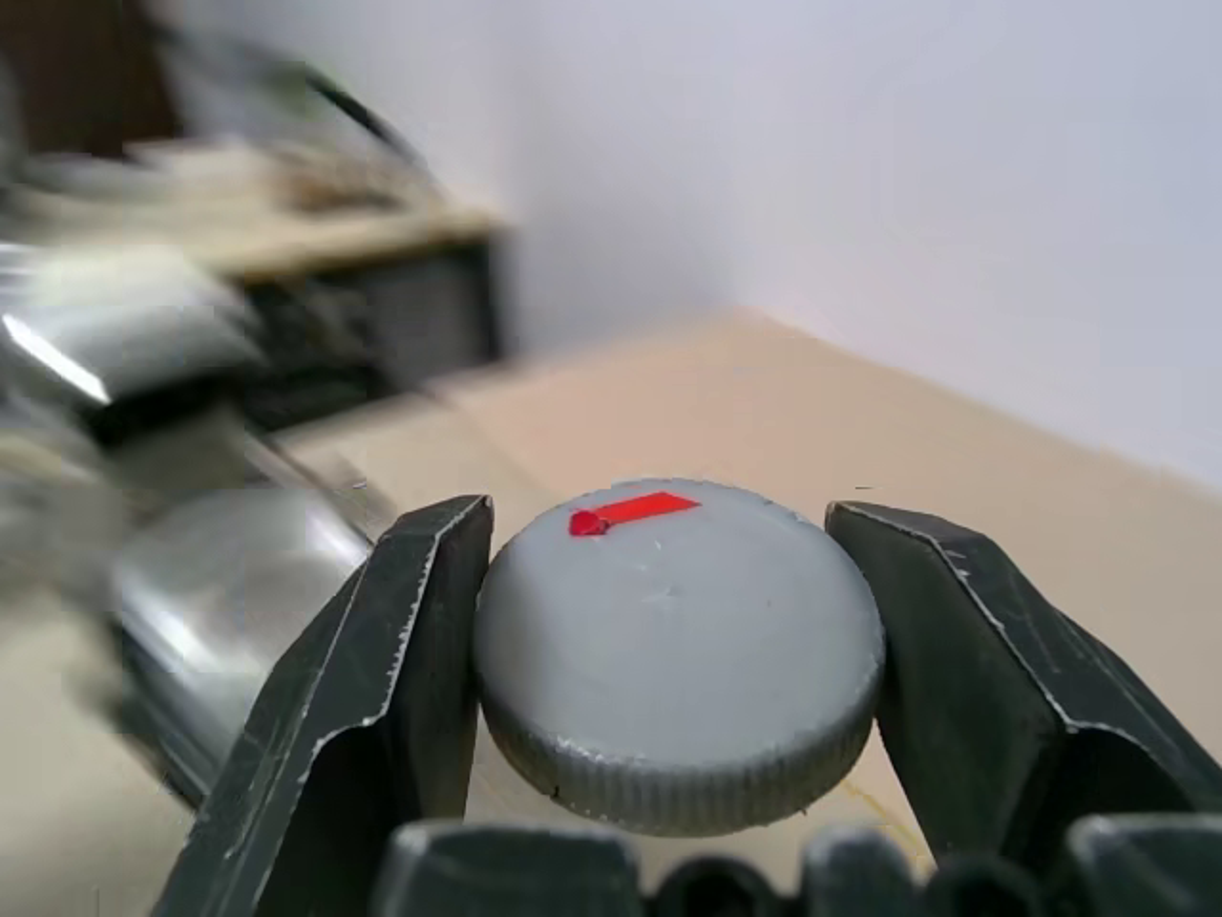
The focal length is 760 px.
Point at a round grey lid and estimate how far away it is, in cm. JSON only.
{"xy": [678, 648], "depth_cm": 7.9}
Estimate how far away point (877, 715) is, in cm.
8.6
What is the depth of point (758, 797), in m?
0.069
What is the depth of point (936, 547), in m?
0.076
